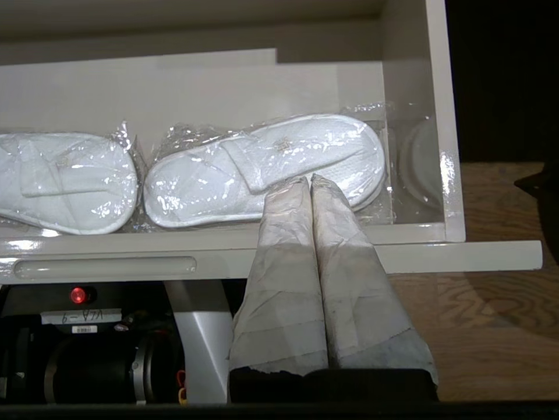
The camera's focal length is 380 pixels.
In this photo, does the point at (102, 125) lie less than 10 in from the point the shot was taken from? no
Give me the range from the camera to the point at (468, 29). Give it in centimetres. around 88.8 cm
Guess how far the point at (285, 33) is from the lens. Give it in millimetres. around 467 mm
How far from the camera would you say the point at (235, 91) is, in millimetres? around 462 mm
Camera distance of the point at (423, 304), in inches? around 32.2 in
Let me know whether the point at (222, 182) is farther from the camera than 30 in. no
